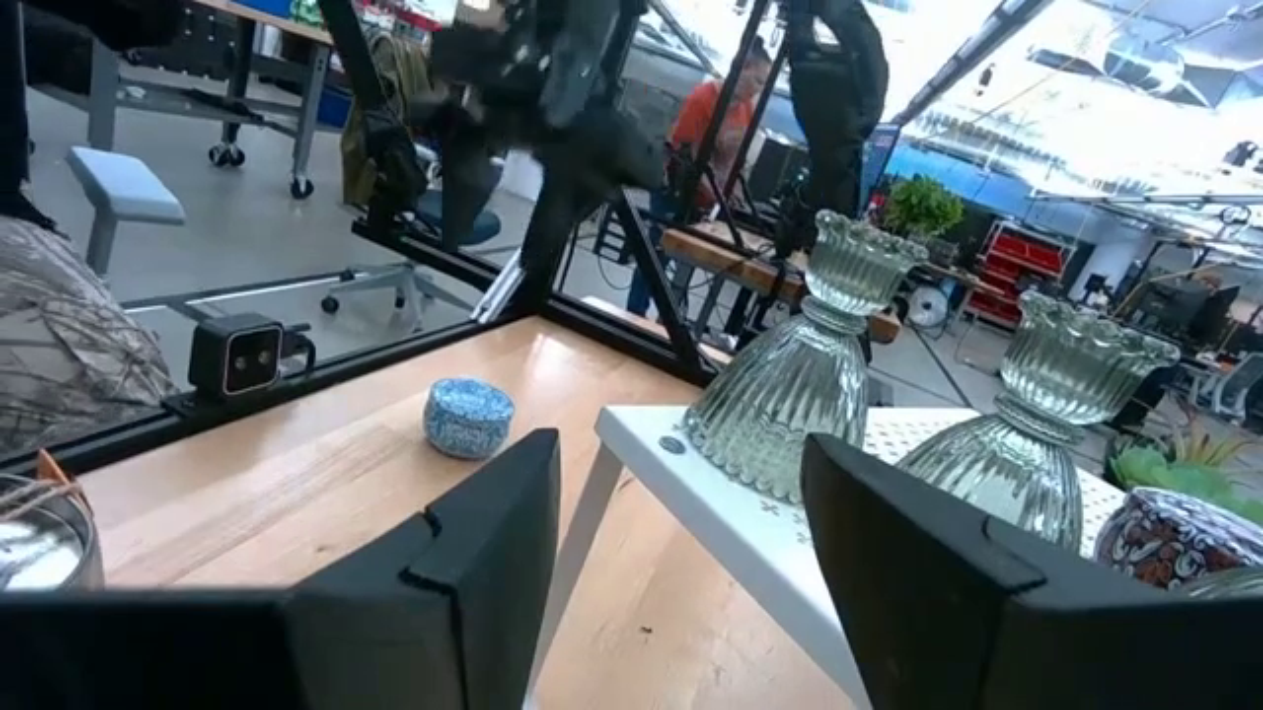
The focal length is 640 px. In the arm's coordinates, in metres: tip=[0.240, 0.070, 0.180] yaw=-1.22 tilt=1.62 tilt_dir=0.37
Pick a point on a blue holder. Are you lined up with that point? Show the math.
Blue holder: pixel (466, 407)
Going straight down, the gripper lands: below the picture
Gap right in the picture ≈ -0.079 m
Gap up in the picture ≈ 0.314 m
Picture right, in the arm's axes = (cos(yaw), sin(yaw)) = (cos(-1.22), sin(-1.22)) = (0.344, -0.939)
Picture up, in the arm's axes = (-sin(yaw), cos(yaw)) = (0.939, 0.344)
Move = gap right × picture right + gap up × picture up = -0.079 × (0.344, -0.939) + 0.314 × (0.939, 0.344) = (0.268, 0.182) m
Goal = tip + move = (0.240, 0.070) + (0.268, 0.182) = (0.508, 0.252) m
Distance to move = √(0.268² + 0.182²) = 0.324 m
Lined up (within 0.02 m)? 0.324 ≥ 0.02, so no
